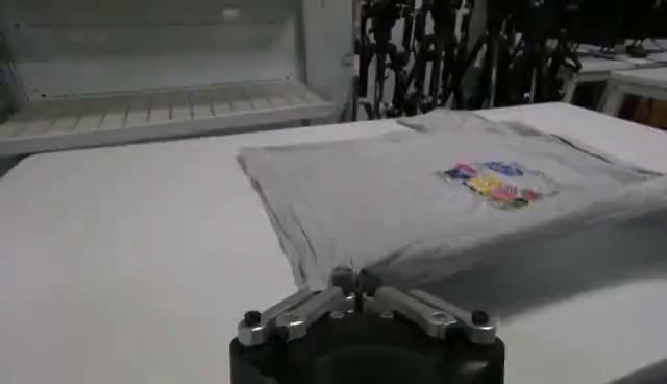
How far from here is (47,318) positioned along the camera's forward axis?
0.959 ft

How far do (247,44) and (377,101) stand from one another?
52.5 centimetres

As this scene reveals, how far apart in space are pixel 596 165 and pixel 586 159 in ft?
0.082

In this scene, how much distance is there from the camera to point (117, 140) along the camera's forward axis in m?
0.897

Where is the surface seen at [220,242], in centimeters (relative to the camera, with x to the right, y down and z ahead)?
(-12.7, 5.1, 38.3)

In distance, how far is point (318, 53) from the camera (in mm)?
1340

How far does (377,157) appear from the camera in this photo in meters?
0.577

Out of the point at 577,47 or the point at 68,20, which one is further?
the point at 577,47

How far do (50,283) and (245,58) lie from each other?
3.709ft

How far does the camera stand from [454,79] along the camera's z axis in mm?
1518

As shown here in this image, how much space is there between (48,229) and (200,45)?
3.273 feet

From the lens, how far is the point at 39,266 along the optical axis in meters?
0.348

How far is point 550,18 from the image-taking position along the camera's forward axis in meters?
1.439

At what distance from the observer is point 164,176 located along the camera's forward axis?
51.9 cm

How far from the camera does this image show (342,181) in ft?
1.657

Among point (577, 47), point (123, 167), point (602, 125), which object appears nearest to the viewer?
point (123, 167)

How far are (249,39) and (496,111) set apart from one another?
904 mm

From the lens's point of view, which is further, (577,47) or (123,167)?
(577,47)

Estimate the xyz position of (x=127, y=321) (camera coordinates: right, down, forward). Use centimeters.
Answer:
(-17.5, 10.6, 28.9)

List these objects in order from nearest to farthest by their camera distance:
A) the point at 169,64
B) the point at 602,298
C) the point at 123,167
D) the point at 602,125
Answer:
the point at 602,298 < the point at 123,167 < the point at 602,125 < the point at 169,64

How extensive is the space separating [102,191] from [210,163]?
0.154 m

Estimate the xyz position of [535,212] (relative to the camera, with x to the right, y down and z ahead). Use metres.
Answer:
(0.250, 0.020, 0.426)
